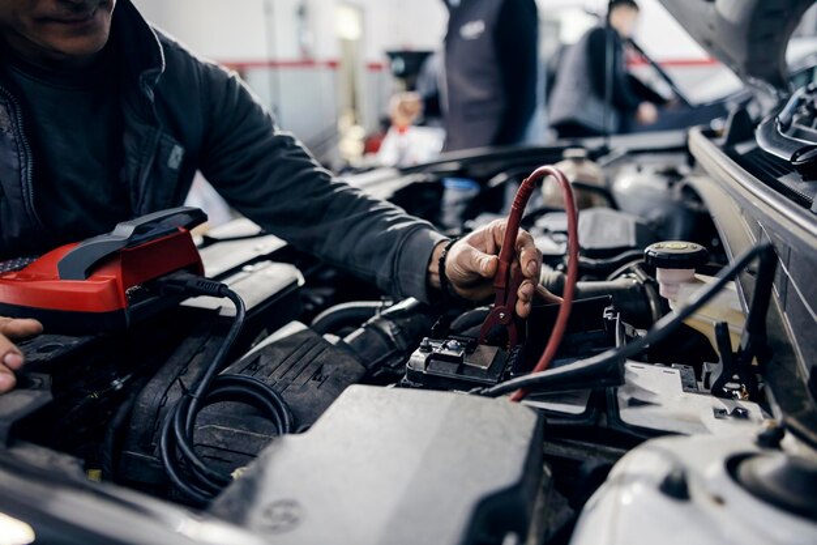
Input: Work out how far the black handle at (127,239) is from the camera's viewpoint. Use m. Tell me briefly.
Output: Looking through the camera, the black handle at (127,239) is about 1.065m away.
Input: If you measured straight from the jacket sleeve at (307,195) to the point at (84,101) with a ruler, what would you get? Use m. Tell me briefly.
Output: The real-world distance between the jacket sleeve at (307,195) and the point at (84,101) is approximately 0.333m.
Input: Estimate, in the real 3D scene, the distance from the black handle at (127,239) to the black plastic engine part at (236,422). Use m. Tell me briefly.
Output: Straight-line distance, the black handle at (127,239) to the black plastic engine part at (236,422): 0.240m.
